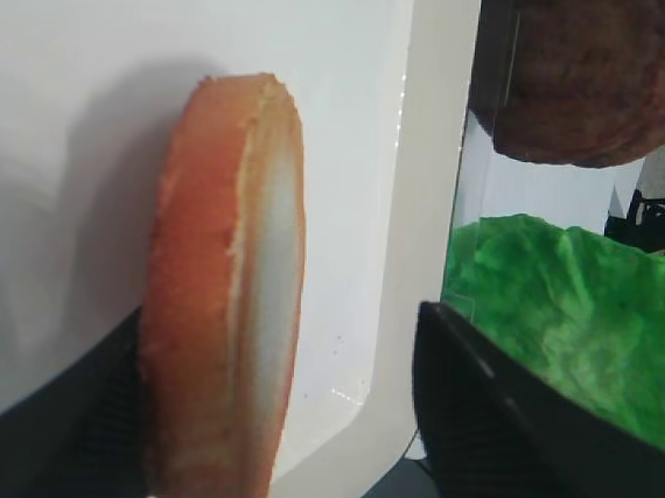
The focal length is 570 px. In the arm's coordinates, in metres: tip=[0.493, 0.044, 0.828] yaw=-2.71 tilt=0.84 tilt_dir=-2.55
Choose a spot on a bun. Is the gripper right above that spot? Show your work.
Bun: pixel (219, 316)
Spot straight below the gripper: (158, 267)
Offset right in the image: about -0.030 m, ignoring height (the point only appears right of the landing spot because of the viewpoint)
Offset up in the image: about 0.016 m, ignoring height (the point only appears below the landing spot because of the viewpoint)
Image right, in the arm's axes = (cos(yaw), sin(yaw)) = (cos(-2.71), sin(-2.71)) = (-0.908, -0.418)
Image up, in the arm's axes = (-sin(yaw), cos(yaw)) = (0.418, -0.908)
Move = offset right * image right + offset up * image up = -0.030 * (-0.908, -0.418) + 0.016 * (0.418, -0.908) = (0.034, -0.002) m
New position = tip + move = (0.493, 0.044) + (0.034, -0.002) = (0.527, 0.042) m
Length of the move = sqrt(0.034^2 + (-0.002)^2) = 0.034 m
Lined up (within 0.02 m)? 0.034 >= 0.02, so no
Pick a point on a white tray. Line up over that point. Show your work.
White tray: pixel (64, 48)
Spot straight below the gripper: (158, 267)
Offset right in the image: about -0.020 m
Offset up in the image: about 0.057 m
Image right, in the arm's axes = (cos(yaw), sin(yaw)) = (cos(-2.71), sin(-2.71)) = (-0.908, -0.418)
Image up, in the arm's axes = (-sin(yaw), cos(yaw)) = (0.418, -0.908)
Move = offset right * image right + offset up * image up = -0.020 * (-0.908, -0.418) + 0.057 * (0.418, -0.908) = (0.042, -0.043) m
New position = tip + move = (0.493, 0.044) + (0.042, -0.043) = (0.535, 0.001) m
Length of the move = sqrt(0.042^2 + (-0.043)^2) = 0.060 m
Lined up to begin with (within 0.02 m)? 0.060 >= 0.02, so no
